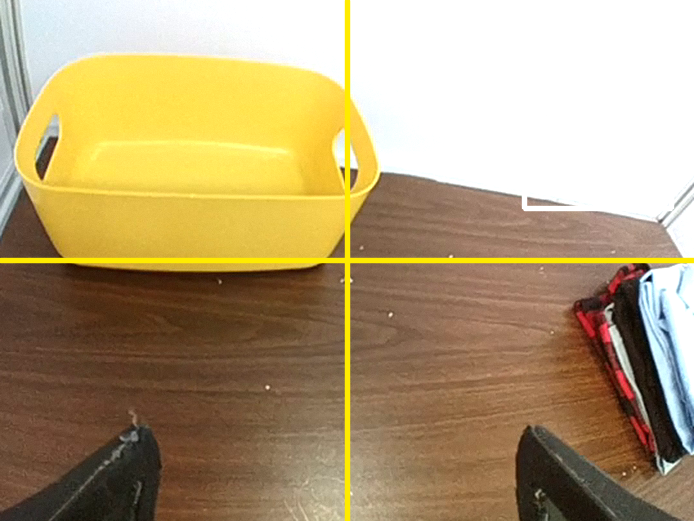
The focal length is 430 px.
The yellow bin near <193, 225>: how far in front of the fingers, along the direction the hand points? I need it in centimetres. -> 22.9 centimetres
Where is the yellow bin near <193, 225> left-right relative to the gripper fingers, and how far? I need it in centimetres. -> left: 11.0 centimetres
